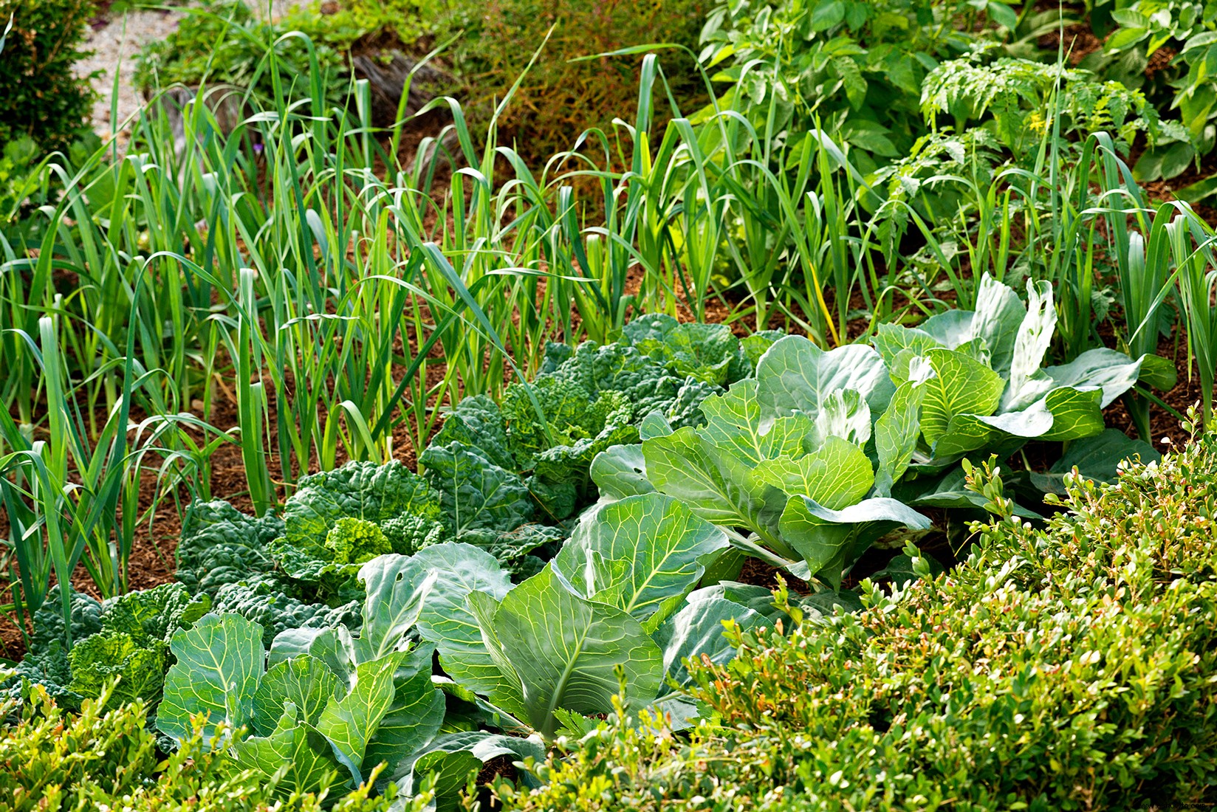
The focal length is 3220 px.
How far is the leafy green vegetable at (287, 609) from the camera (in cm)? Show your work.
Opposite edges: (214, 599), (359, 632)
Physical span ≈ 22.0 cm
Span in the image = √((359 − 214)² + (632 − 599)²) = 149 px
Depth = focal length × physical span ÷ span in the image = 3220 × 22.0 ÷ 149 = 475.4 cm
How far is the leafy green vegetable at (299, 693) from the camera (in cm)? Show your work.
Opposite edges: (162, 689), (437, 727)
Physical span ≈ 39.0 cm
Span in the image = √((437 − 162)² + (727 − 689)²) = 278 px
Depth = focal length × physical span ÷ span in the image = 3220 × 39.0 ÷ 278 = 451.7 cm
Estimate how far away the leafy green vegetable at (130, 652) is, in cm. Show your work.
Opposite edges: (180, 583), (108, 707)
Physical span ≈ 21.1 cm
Span in the image = √((180 − 108)² + (707 − 583)²) = 143 px
Depth = focal length × physical span ÷ span in the image = 3220 × 21.1 ÷ 143 = 475.1 cm
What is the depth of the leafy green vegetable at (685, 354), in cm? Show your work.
Opposite edges: (621, 336), (752, 366)
Physical span ≈ 22.2 cm
Span in the image = √((752 − 621)² + (366 − 336)²) = 134 px
Depth = focal length × physical span ÷ span in the image = 3220 × 22.2 ÷ 134 = 533.5 cm
